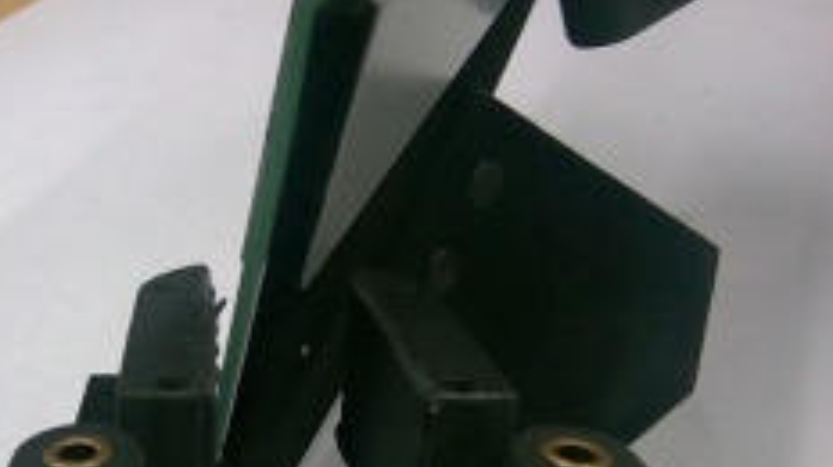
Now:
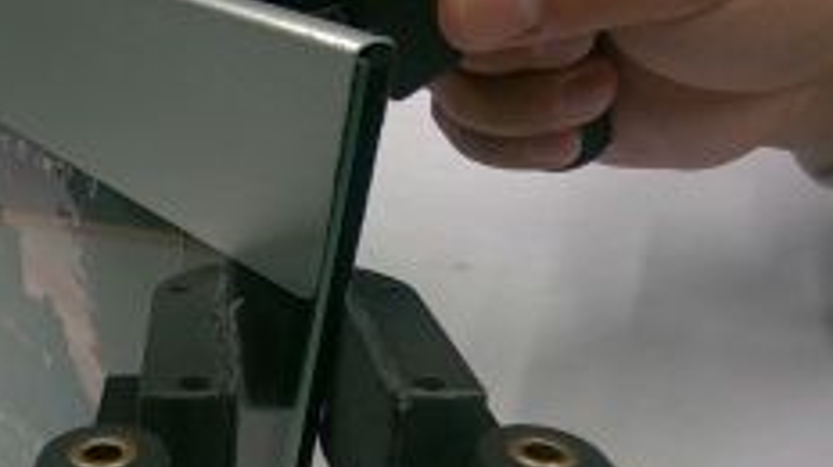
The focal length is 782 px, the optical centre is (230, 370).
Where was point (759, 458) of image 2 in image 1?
out of view
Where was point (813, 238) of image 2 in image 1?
out of view
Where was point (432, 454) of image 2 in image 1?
on the gripper
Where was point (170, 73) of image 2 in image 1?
out of view
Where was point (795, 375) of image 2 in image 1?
out of view
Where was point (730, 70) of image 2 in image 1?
out of view
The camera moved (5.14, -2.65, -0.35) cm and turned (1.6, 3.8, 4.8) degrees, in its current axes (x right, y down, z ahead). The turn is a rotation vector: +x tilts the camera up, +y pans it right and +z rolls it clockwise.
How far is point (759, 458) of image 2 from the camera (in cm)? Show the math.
Match in image 1: out of view, so can't triangulate
Depth ≈ 21.9 cm
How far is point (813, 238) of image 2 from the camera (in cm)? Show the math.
Match in image 1: out of view, so can't triangulate
Depth ≈ 28.4 cm
